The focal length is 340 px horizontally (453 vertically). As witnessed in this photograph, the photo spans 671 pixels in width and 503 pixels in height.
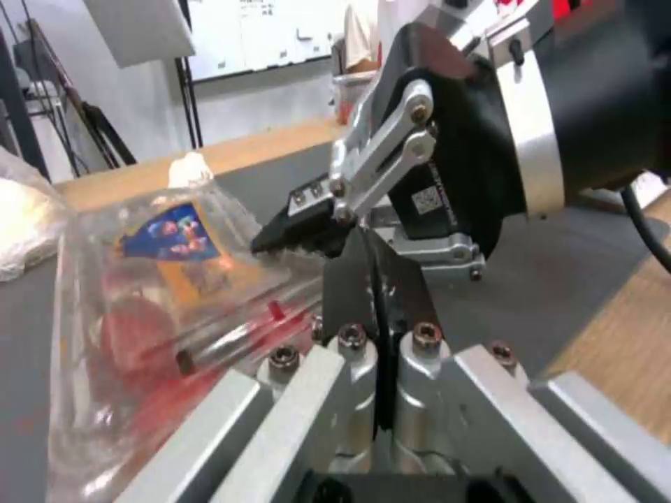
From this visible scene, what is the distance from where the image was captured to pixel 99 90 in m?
2.375

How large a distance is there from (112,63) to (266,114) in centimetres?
120.3

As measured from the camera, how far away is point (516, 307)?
16.5 cm

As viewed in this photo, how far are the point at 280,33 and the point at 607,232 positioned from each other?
9.964 feet

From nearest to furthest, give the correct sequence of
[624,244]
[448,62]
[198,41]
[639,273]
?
[448,62]
[639,273]
[624,244]
[198,41]

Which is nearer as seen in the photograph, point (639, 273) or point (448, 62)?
point (448, 62)

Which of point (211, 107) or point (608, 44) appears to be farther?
point (211, 107)

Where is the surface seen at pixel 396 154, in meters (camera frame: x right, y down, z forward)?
(0.022, -0.026, 0.122)

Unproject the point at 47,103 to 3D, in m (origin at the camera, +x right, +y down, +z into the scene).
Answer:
(-1.188, -0.460, 1.387)

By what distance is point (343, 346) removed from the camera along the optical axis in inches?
3.55

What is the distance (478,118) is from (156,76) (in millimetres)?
2958

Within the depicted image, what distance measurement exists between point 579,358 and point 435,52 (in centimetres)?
10.8

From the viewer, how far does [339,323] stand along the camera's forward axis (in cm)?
10.0

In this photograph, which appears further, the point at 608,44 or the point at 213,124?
the point at 213,124

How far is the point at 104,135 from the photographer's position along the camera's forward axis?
214.9 cm

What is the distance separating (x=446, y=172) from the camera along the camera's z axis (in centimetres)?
13.0

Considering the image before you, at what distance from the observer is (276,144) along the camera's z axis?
0.542 metres

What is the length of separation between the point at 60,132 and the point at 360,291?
5.896 ft

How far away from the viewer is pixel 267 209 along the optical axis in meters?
0.304

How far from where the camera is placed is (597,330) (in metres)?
0.147

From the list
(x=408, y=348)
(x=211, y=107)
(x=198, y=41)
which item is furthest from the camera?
(x=211, y=107)

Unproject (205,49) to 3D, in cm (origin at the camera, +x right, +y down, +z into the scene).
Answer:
(-97.1, -113.9, 253.1)

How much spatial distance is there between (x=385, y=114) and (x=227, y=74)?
286.9 cm
